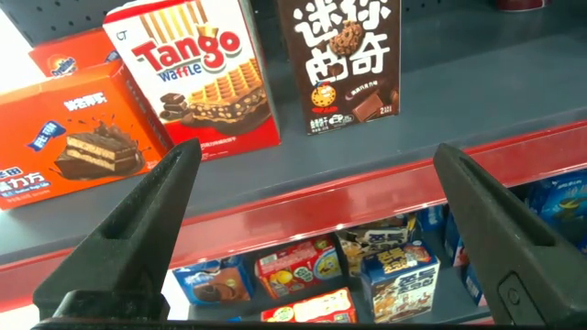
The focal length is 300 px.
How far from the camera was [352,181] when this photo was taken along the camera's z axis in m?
0.232

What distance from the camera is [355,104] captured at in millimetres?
263

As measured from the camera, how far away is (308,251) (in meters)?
0.531

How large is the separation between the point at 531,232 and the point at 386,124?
19.6 centimetres

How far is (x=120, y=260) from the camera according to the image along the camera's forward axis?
72 millimetres

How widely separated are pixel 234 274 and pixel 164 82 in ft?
1.301

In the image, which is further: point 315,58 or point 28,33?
point 28,33

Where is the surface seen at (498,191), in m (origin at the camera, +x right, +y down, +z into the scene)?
(0.064, 0.007, 0.093)

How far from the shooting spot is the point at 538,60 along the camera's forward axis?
0.303 meters

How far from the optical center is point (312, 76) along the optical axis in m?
0.244

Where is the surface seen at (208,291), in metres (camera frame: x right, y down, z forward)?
(-0.154, 0.224, 0.550)

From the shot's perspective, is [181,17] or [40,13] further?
[40,13]

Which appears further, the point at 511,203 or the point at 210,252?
the point at 210,252

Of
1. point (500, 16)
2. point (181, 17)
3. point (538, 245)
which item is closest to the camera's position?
point (538, 245)

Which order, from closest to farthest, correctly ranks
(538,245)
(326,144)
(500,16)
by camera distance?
(538,245) < (326,144) < (500,16)

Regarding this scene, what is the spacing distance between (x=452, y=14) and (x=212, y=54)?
38.8cm

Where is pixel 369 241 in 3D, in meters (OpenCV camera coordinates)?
(0.125, 0.119, 0.494)

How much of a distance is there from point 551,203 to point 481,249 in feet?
2.057

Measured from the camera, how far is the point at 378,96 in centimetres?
26.1

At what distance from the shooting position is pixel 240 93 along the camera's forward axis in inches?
9.33

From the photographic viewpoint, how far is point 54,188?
0.917ft

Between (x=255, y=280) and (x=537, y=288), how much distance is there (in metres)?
0.557

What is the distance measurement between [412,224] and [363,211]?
0.281 metres
